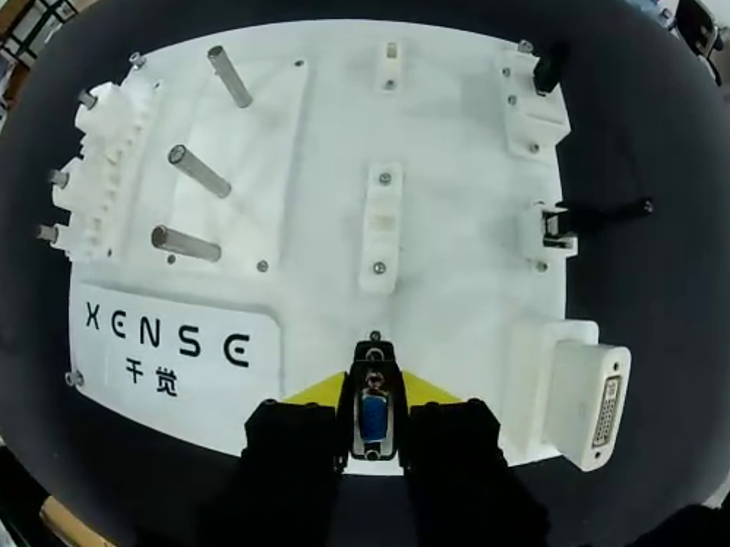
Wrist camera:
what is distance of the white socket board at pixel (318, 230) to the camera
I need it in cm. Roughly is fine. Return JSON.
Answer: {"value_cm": 14}
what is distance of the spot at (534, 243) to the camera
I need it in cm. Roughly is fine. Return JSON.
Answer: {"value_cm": 12}
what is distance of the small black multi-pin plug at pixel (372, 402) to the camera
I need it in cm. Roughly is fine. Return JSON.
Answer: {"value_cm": 9}
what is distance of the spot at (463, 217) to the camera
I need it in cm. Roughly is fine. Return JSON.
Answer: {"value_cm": 14}
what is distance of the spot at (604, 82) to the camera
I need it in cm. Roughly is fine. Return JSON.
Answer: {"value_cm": 15}
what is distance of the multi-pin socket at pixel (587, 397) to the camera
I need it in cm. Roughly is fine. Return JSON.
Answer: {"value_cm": 8}
